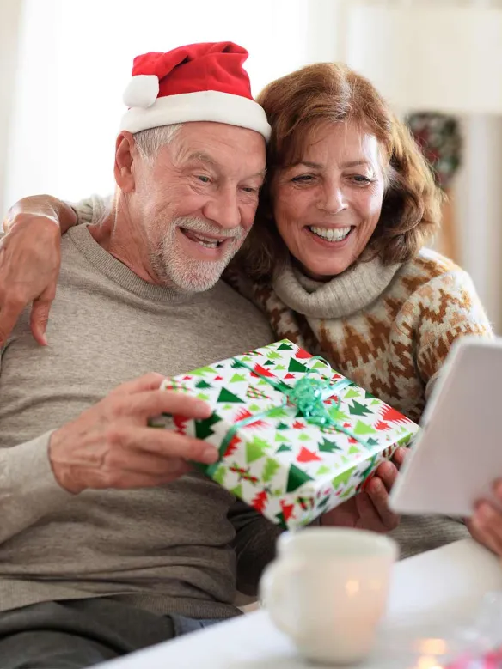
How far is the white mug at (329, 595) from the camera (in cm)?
73.9
